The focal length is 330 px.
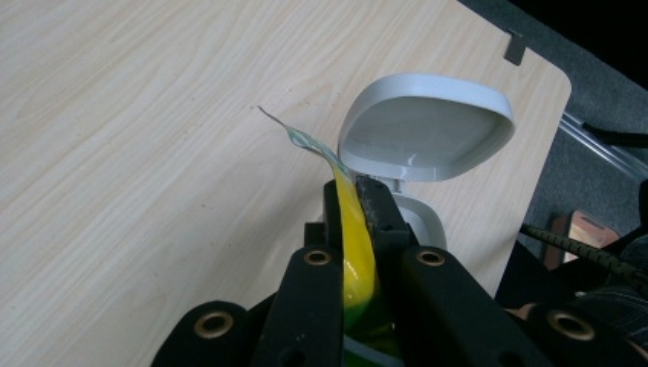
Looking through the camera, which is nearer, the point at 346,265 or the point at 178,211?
the point at 346,265

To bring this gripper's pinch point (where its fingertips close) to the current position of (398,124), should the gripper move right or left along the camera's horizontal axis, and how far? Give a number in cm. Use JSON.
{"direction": "right", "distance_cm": 2.6}

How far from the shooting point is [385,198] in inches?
3.89

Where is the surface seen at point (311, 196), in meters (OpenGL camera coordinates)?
(-0.012, -0.011, -0.293)

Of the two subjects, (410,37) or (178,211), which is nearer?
(178,211)

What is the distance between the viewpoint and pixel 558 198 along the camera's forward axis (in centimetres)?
107.8

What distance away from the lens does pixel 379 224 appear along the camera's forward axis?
8.8 cm

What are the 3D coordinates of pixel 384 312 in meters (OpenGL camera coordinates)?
(0.014, -0.030, -0.078)

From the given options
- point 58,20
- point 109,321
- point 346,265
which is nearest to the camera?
point 346,265

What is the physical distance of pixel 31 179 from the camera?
0.254 meters

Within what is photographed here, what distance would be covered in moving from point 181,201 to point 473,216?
265mm

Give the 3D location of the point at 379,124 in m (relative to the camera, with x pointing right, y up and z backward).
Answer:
(0.026, 0.028, -0.157)

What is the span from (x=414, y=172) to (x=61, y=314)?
0.260 meters

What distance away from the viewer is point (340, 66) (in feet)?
1.128

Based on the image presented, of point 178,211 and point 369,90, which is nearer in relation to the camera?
point 369,90

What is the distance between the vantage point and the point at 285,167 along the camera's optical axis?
29.7 centimetres

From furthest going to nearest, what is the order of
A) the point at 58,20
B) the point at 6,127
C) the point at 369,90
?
the point at 58,20
the point at 6,127
the point at 369,90

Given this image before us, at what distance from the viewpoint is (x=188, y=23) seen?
32.6 centimetres

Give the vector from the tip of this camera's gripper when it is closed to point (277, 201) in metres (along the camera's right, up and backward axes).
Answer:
(-0.050, -0.008, -0.172)

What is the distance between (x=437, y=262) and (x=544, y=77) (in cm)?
43.1

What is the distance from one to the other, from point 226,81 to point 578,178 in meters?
1.253

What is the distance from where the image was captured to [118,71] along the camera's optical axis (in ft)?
0.972

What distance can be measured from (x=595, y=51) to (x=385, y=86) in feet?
4.497

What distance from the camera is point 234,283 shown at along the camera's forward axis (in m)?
0.258

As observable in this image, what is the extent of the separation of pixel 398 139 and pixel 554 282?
0.384 metres

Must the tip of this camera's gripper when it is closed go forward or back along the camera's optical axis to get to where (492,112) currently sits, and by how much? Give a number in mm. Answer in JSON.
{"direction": "forward", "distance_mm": 26}

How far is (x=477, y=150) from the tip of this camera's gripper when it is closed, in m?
0.091
